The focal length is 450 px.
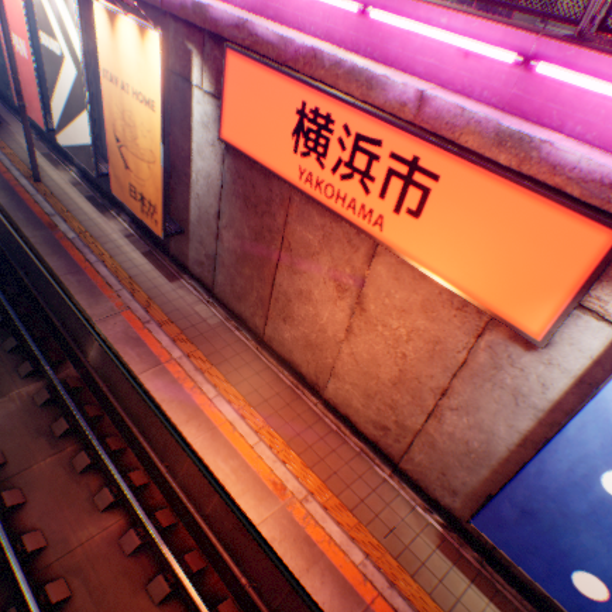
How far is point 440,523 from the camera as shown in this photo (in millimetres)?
8081

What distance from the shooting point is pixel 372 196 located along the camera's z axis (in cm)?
679

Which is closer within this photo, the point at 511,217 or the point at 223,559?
the point at 511,217

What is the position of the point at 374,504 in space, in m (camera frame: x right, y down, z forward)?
(1.23, 3.63, 8.19)

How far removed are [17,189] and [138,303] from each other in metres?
6.79

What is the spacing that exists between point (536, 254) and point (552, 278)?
324 mm

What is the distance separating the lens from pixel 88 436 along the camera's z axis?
9111 millimetres

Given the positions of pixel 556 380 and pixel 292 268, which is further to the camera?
pixel 292 268

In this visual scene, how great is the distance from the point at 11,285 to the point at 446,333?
11.8 metres

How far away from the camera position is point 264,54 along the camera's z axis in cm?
728

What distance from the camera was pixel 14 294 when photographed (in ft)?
39.2

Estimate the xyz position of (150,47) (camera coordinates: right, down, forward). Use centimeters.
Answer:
(-298, -488, 860)

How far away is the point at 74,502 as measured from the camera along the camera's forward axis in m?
8.19

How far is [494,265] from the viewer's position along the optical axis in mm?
5845

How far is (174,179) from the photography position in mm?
10912

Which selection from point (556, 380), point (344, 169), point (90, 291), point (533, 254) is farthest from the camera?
point (90, 291)

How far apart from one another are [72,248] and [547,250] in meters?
11.4

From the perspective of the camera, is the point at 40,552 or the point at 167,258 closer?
the point at 40,552

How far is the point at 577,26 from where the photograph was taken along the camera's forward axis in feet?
17.5

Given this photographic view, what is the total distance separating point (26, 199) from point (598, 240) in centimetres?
1470

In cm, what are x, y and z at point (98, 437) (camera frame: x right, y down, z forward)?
(-450, 286, 930)

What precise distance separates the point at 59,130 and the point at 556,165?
13608 millimetres

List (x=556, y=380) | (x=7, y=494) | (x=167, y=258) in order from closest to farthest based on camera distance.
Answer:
(x=556, y=380) → (x=7, y=494) → (x=167, y=258)
